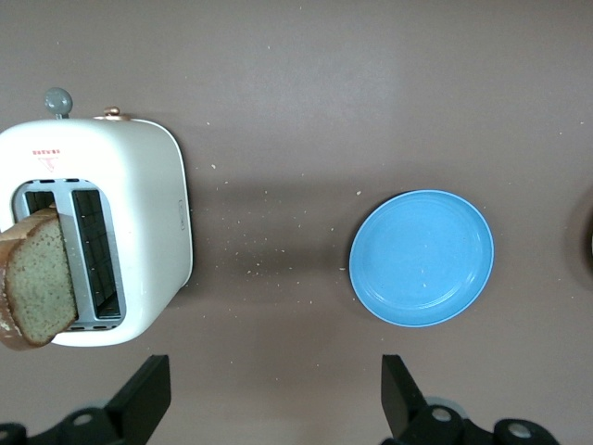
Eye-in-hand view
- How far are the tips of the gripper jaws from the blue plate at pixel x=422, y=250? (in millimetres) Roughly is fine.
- 386 millimetres
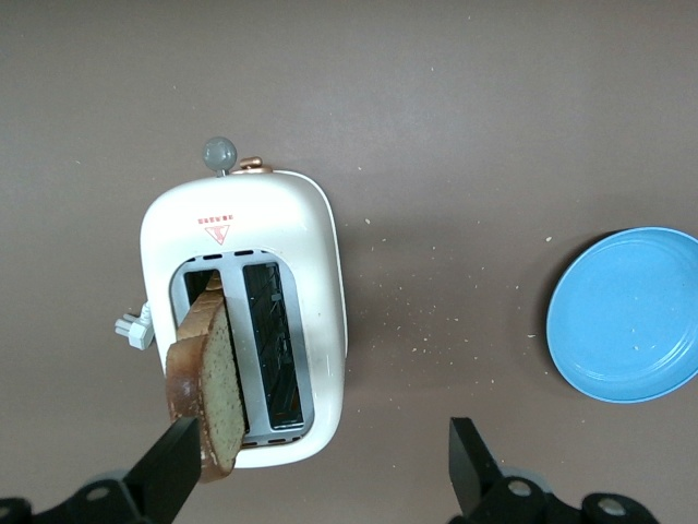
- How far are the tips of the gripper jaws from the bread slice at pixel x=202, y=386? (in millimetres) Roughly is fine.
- 103 millimetres
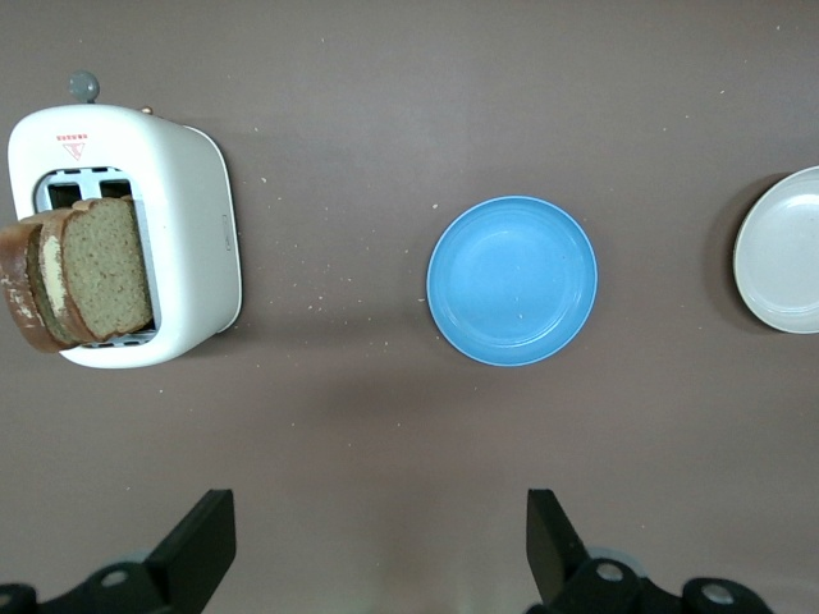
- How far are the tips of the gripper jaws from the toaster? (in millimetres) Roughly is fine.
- 400 millimetres
